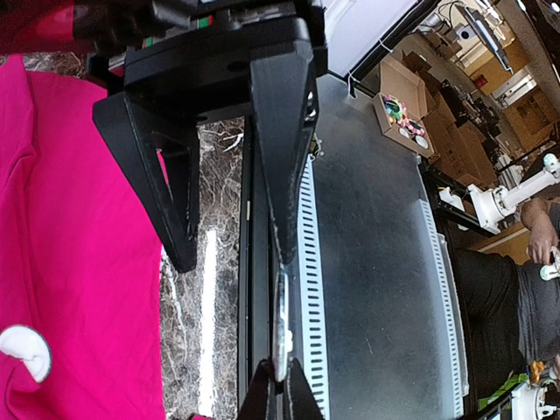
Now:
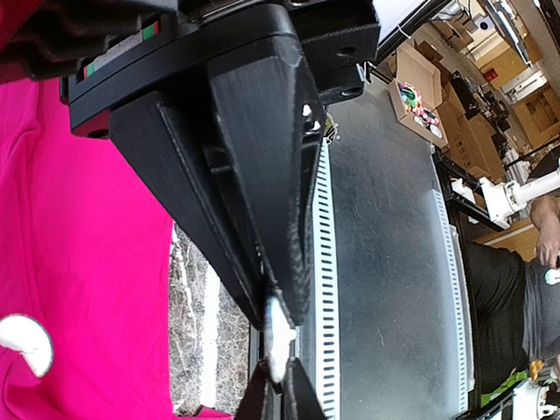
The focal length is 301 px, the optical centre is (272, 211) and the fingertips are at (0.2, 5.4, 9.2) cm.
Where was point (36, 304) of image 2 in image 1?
[35, 318]
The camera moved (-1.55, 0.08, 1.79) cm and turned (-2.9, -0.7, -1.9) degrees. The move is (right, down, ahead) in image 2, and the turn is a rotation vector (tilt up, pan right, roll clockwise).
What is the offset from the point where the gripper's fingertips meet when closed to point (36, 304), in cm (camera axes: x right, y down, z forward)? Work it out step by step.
Same point in image 1: (35, 318)
Lens distortion: too large to triangulate
Depth by eye ≈ 19.9 cm
Right of the camera ≈ -20.9 cm
Down from the camera ≈ 8.2 cm
Offset = (right, down, depth) - fingertips = (-20.9, 8.2, 19.9) - (0.2, 5.4, 9.2) = (-21.1, 2.8, 10.7) cm
If I closed now, would that point be between the fingertips? no
